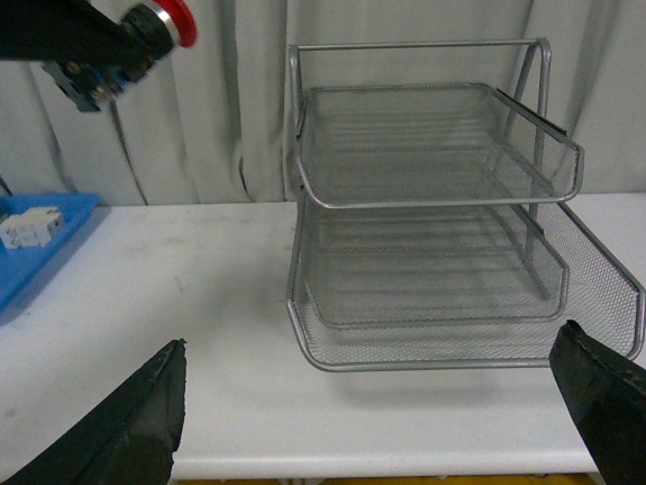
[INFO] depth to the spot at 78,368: 0.451 metres.
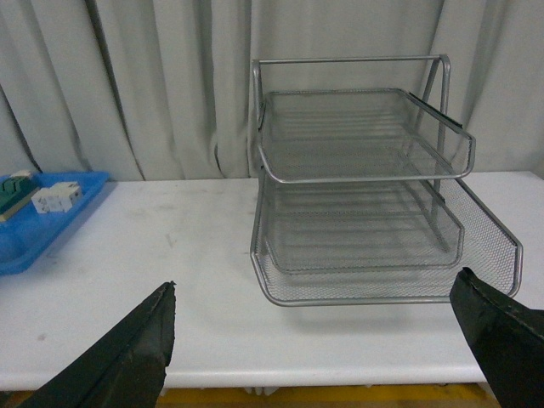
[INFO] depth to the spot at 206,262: 0.521 metres.
